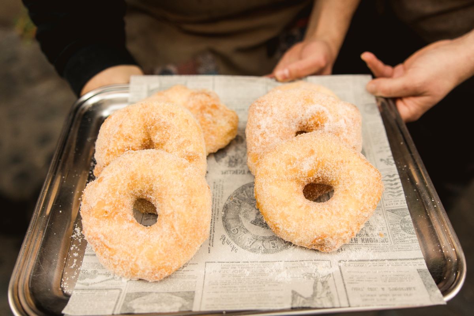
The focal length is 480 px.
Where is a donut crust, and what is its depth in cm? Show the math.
Pixel: (168, 203)
Endpoints: (99, 261), (193, 167)
Size in the image = sqrt((193 - 99)^2 + (261 - 167)^2) = 133 px
Actual size: about 10.4 cm
Distance = focal length * actual size / size in the image = 480 * 10.4 / 133 = 37.5 cm
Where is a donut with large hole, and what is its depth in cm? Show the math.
Pixel: (320, 169)
Endpoints: (255, 177), (377, 204)
Size in the image = sqrt((377 - 255)^2 + (204 - 177)^2) = 125 px
Actual size: about 10.1 cm
Distance = focal length * actual size / size in the image = 480 * 10.1 / 125 = 38.8 cm
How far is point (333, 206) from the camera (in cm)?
38.4
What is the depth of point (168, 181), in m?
0.38
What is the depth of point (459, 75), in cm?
49.2
